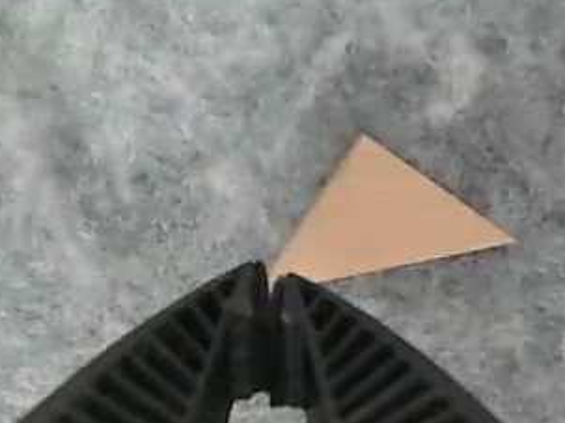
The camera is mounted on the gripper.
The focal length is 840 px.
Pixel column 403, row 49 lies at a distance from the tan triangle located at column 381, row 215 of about 0.031 metres.
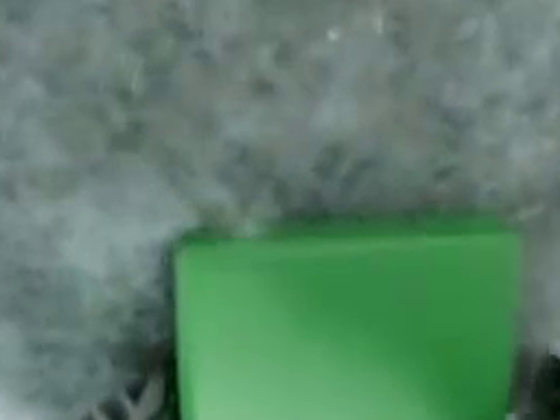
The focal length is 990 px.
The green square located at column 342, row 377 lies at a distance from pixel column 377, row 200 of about 0.021 metres.
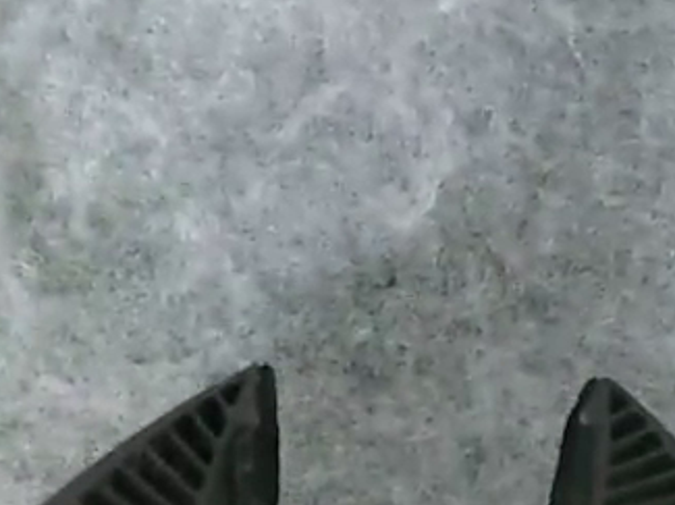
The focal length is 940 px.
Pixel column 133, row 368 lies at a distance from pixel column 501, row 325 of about 0.067 metres.
